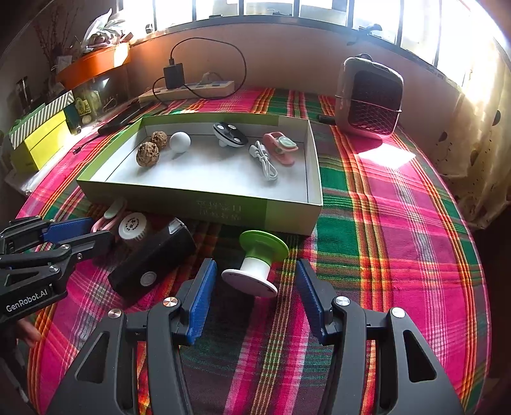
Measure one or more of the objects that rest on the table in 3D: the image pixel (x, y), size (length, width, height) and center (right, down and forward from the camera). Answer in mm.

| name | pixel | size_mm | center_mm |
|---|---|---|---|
| green and white spool | [262, 249] | [33, 32, 30] | [1, 38, 117] |

